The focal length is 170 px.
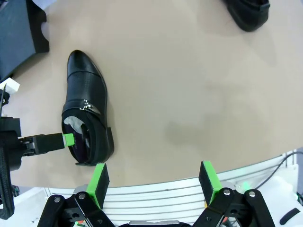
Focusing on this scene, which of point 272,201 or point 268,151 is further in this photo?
point 272,201

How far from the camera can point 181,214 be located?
1.696ft

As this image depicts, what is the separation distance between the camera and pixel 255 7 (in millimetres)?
221

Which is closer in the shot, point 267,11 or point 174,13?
point 267,11

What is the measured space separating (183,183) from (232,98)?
0.993ft

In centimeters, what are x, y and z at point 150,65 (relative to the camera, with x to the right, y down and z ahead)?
(-0.3, -11.4, 36.4)

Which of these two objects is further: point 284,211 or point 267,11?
point 284,211

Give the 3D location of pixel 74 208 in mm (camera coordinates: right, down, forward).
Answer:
(-45, 54, 84)

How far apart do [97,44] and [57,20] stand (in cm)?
19.3

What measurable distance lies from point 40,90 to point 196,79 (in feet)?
1.458

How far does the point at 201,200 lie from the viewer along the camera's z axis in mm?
497

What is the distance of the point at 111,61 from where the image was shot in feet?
1.256

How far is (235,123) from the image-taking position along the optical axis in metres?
0.334

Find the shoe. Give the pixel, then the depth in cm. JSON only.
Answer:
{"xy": [85, 92], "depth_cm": 33.4}

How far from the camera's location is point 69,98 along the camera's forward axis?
1.106 feet

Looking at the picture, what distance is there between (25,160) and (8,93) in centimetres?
41.5

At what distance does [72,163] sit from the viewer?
43.6cm

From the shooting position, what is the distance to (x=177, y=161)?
1.213 feet
